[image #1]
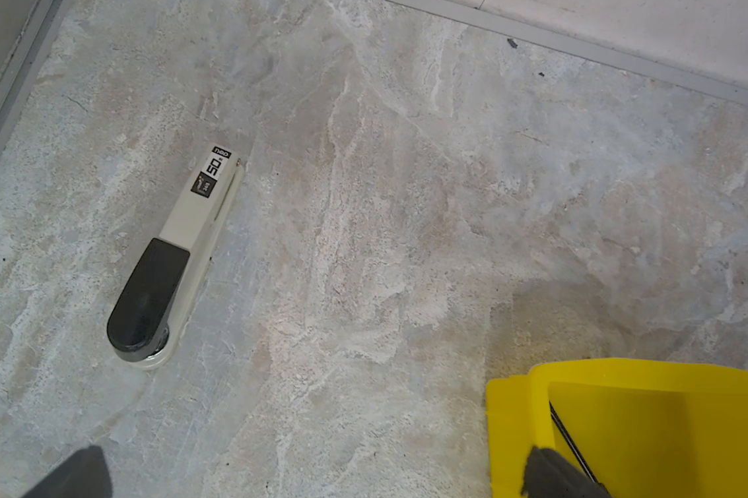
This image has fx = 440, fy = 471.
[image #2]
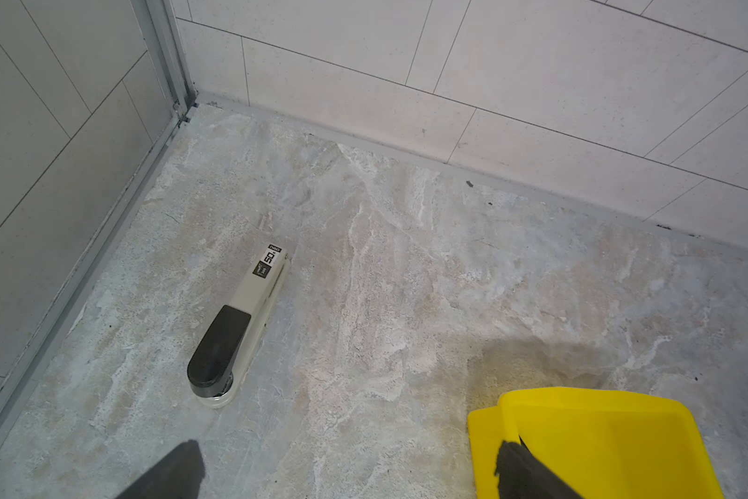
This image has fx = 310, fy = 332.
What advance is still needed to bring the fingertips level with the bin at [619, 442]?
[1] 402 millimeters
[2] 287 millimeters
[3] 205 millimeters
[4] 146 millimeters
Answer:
[4] 146 millimeters
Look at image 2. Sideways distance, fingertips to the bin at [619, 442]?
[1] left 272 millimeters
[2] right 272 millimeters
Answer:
[2] right 272 millimeters
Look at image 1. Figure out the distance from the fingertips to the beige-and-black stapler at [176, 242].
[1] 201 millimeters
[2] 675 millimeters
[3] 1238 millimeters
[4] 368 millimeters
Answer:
[1] 201 millimeters
